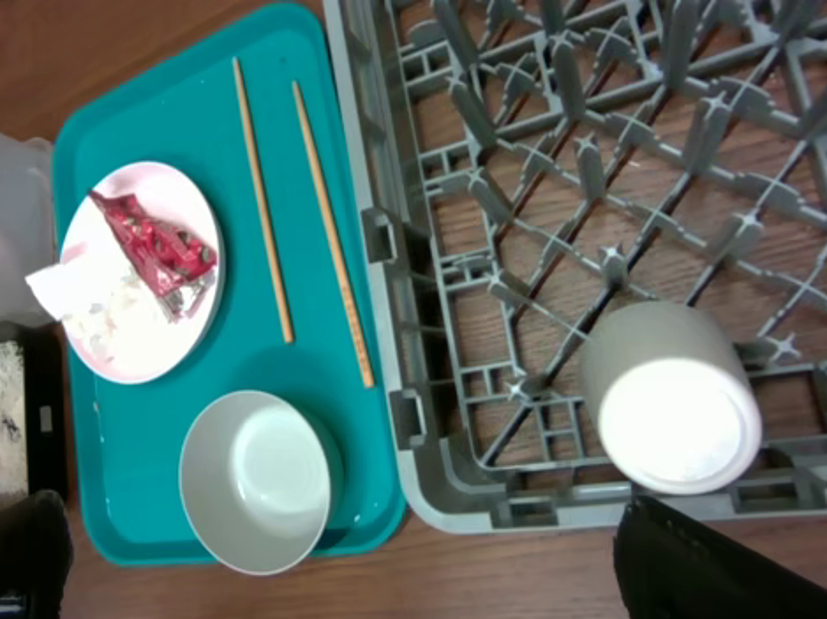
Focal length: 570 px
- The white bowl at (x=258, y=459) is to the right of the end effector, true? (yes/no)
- no
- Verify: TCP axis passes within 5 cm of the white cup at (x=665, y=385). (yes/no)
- no
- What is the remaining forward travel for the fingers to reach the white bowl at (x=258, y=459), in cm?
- That'd be 27.1 cm.
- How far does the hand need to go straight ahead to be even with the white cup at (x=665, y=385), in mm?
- Approximately 105 mm.
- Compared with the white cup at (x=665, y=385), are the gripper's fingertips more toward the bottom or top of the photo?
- The gripper's fingertips are closer to the bottom edge than the white cup at (x=665, y=385).
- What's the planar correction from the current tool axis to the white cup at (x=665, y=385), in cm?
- In the gripper's frame, pointing the fingers straight at the white cup at (x=665, y=385) calls for a shift of 11.7 cm to the right and 3.7 cm down.
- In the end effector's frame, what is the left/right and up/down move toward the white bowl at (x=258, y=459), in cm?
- Move the gripper 6.3 cm to the left and 20.4 cm down.
